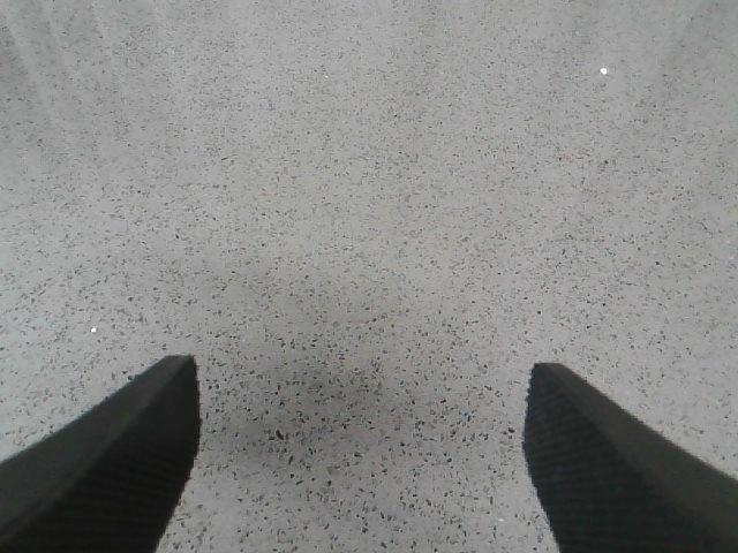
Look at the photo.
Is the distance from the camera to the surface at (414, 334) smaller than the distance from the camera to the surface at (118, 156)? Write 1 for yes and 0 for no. 1
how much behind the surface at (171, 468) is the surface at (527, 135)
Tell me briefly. Estimated 32.0 cm.
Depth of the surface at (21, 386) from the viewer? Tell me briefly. Estimated at 29.7 cm.
